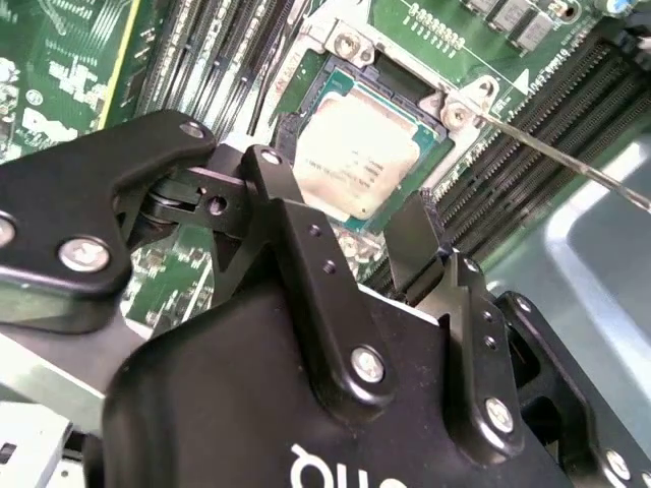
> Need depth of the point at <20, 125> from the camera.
0.15 m
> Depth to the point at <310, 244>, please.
0.09 m
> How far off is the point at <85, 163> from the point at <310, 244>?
0.05 m
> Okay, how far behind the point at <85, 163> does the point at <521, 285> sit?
0.10 m
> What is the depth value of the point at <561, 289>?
0.16 m
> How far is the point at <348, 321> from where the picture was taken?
0.07 m
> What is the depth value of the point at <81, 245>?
0.06 m
